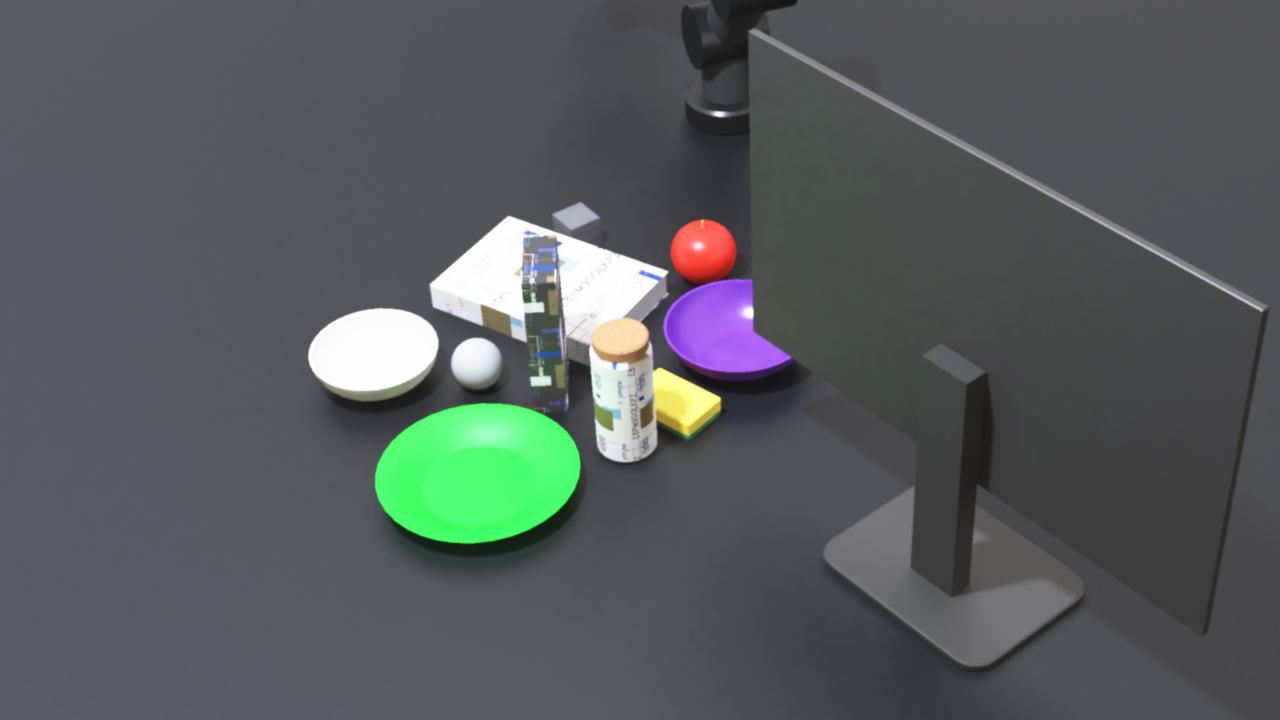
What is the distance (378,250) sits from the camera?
2.461 m

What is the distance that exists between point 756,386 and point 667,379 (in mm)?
101

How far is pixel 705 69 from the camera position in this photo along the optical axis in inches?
102.27

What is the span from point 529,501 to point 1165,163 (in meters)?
0.965

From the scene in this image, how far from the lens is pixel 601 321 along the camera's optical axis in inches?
89.72

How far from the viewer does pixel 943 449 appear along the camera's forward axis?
6.089 ft

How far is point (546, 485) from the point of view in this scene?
2109 millimetres

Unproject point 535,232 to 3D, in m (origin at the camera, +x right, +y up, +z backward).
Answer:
(-0.125, 0.153, -2.418)

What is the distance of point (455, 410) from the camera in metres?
2.184

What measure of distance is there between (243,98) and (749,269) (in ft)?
2.615

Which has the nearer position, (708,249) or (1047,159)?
(708,249)

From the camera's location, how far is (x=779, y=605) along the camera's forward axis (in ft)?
6.468

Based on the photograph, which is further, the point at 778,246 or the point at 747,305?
the point at 747,305

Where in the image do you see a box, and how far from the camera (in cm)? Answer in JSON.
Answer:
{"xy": [545, 323], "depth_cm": 213.1}

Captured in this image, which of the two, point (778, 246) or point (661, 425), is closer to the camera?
point (778, 246)

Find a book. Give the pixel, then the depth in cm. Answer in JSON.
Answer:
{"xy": [584, 282], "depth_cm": 233.7}

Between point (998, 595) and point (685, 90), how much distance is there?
39.42 inches

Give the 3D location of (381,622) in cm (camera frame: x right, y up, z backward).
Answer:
(-25.3, -25.7, -197.9)

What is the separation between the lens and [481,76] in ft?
9.069
